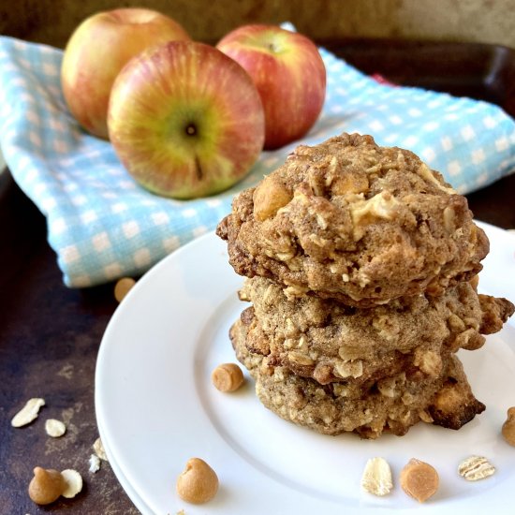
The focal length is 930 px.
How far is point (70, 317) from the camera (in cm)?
35.1
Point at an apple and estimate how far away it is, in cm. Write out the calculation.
Position in the image: (184, 120)
Opposite edges: (130, 62), (241, 176)
Size in the image = sqrt((241 - 130)^2 + (176 - 62)^2) = 159 px
Physical size ≈ 6.7 cm
Distance from the camera = focal length * physical size / size in the image = 930 * 6.7 / 159 = 39.2 cm
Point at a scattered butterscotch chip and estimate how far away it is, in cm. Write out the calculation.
Position in the image: (419, 479)
Opposite edges: (409, 460), (429, 497)
Size in the image = sqrt((429 - 409)^2 + (497 - 460)^2) = 42 px
Physical size ≈ 1.1 cm
Distance from the camera = focal length * physical size / size in the image = 930 * 1.1 / 42 = 24.4 cm
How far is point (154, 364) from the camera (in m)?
0.291
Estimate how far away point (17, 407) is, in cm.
30.9
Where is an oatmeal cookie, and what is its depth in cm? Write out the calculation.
Position in the image: (354, 226)
Opposite edges: (225, 218), (485, 235)
Size in the image = sqrt((485 - 225)^2 + (235 - 218)^2) = 261 px
Physical size ≈ 6.7 cm
Distance from the camera = focal length * physical size / size in the image = 930 * 6.7 / 261 = 23.9 cm
